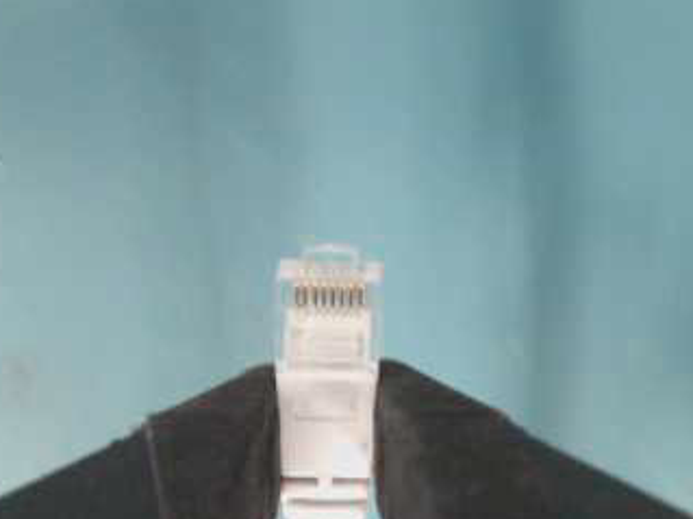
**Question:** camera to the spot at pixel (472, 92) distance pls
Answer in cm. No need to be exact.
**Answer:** about 21 centimetres

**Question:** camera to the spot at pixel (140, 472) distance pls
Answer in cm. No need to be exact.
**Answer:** about 11 centimetres

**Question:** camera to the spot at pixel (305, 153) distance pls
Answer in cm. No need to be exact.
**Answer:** about 21 centimetres

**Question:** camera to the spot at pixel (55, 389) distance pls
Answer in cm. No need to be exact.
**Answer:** about 22 centimetres

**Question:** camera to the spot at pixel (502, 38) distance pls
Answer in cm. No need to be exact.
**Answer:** about 20 centimetres

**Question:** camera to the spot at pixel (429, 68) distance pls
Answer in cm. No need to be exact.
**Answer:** about 21 centimetres

